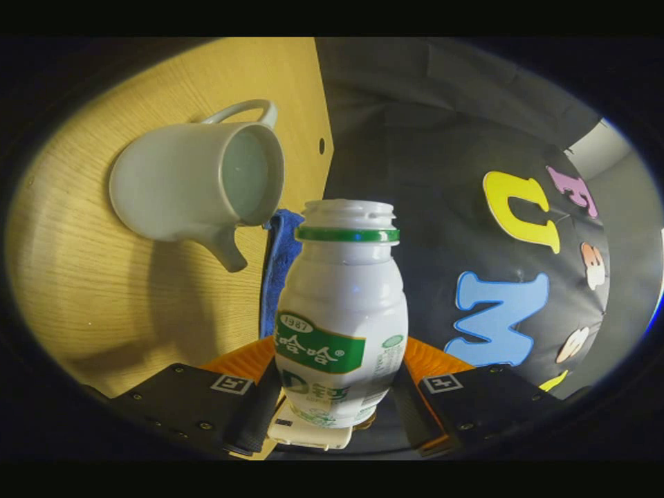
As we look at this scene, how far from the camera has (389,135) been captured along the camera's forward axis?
1.912 feet

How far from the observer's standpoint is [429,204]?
0.512 metres

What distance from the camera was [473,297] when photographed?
1.420 feet

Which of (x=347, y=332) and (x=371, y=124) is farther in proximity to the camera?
(x=371, y=124)

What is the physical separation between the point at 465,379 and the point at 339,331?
0.067 metres

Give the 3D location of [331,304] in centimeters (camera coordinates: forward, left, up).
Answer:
(7.3, 0.0, -2.3)

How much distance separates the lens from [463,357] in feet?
1.319

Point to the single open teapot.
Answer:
(194, 181)

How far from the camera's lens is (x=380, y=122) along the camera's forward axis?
0.571 metres

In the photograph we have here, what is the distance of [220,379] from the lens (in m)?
0.061

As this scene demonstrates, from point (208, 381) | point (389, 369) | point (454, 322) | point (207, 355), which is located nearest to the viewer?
point (208, 381)

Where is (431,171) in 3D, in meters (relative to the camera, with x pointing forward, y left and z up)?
(0.544, -0.306, 0.275)

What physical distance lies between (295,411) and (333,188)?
0.589 metres

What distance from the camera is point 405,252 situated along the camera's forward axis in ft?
1.567

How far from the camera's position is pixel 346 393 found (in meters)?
0.075

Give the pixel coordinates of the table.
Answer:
(87, 290)

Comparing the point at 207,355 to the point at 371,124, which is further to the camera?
the point at 371,124

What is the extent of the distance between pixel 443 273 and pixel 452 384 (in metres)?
0.455

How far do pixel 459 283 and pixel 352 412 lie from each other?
18.74 inches
